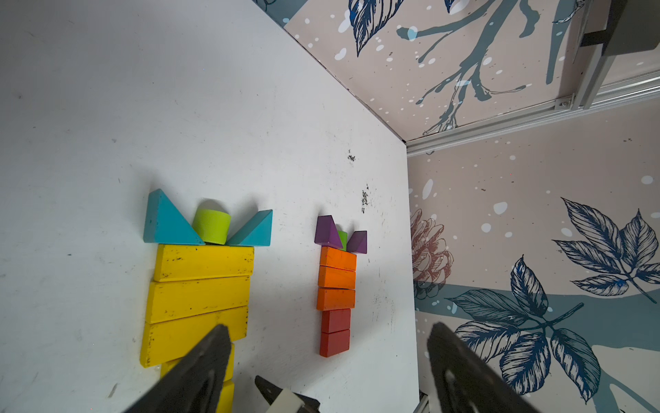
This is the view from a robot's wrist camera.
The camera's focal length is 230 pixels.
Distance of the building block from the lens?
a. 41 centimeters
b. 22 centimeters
b. 22 centimeters
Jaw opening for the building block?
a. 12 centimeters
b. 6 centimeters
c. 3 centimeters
c. 3 centimeters
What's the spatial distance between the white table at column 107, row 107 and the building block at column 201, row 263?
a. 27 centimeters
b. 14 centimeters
b. 14 centimeters
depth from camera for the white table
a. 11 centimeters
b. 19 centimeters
b. 19 centimeters
